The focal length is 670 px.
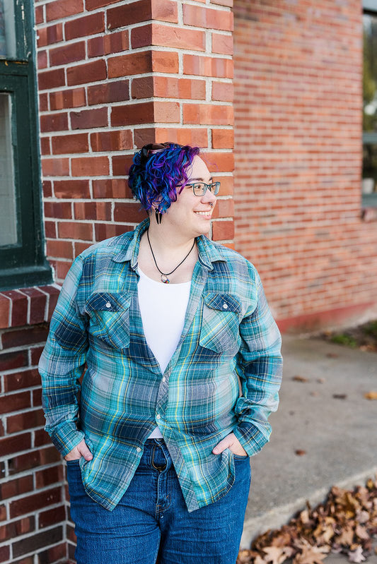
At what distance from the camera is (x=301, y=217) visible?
7375 millimetres

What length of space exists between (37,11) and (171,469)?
6.83ft

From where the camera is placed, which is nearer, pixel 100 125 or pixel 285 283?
pixel 100 125

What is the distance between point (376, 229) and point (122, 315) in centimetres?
671

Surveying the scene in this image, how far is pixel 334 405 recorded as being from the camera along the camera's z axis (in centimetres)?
523

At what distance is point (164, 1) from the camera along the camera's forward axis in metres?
2.51

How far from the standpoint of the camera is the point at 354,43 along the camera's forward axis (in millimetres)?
7641

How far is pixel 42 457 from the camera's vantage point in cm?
303

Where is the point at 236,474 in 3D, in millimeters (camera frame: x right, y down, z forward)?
(161, 647, 2240)

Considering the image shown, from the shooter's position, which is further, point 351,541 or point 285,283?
point 285,283

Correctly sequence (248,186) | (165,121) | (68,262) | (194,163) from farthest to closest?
(248,186)
(68,262)
(165,121)
(194,163)

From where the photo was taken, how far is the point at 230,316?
2.16 metres

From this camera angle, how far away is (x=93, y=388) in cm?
223

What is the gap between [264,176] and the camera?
695 centimetres

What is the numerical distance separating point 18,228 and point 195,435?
1.41 meters

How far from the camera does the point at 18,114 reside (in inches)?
118

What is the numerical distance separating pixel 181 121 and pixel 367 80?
6.37 metres

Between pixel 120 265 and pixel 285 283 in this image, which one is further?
pixel 285 283

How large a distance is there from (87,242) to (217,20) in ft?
3.49

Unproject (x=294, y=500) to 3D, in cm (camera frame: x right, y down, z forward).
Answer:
(57, 118, 362)

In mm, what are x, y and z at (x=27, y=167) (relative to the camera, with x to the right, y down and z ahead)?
(-734, -524, 3059)

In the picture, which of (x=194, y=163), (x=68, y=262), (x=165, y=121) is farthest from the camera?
(x=68, y=262)

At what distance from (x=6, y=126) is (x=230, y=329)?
1519 millimetres
